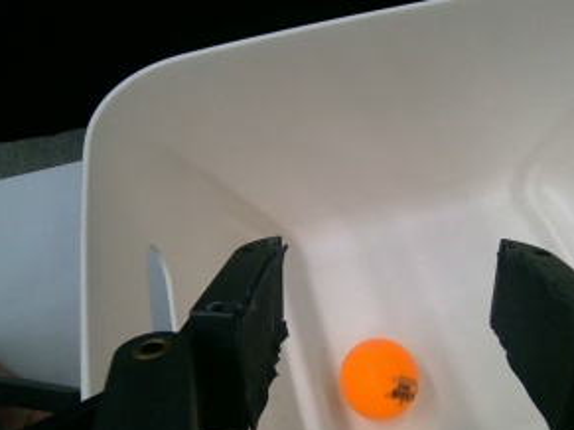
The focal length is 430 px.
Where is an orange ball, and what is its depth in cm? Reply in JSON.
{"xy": [381, 379], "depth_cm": 22.2}
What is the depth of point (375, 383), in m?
0.22
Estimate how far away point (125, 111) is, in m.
0.15
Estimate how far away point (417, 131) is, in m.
0.23
